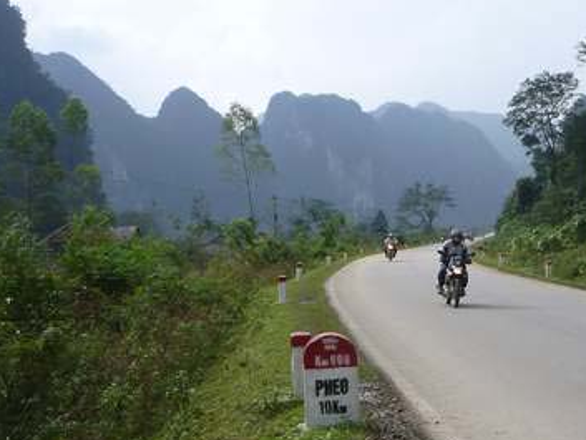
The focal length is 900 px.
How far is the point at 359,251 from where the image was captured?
61626 millimetres

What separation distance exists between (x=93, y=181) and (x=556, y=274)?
1932 inches

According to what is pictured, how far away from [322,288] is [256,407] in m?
16.6

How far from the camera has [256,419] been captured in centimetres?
912

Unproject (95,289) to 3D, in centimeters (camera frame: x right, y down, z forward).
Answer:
(-335, 121, 1590)

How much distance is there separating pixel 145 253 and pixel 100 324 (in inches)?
208

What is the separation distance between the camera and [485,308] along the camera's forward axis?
59.2 feet

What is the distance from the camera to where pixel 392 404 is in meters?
8.75

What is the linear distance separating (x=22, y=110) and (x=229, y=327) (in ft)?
159

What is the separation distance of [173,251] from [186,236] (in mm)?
18700

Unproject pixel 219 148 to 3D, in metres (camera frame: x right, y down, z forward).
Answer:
(-4.90, -4.85, 63.42)

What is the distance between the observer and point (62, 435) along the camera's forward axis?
9024 millimetres

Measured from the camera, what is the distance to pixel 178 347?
1517cm

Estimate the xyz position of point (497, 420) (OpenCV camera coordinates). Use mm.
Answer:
(1811, 1783, 7792)

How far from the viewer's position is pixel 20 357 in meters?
8.28

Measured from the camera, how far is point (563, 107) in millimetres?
72334

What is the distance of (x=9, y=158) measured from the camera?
6910 cm

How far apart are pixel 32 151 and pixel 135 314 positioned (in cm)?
5140
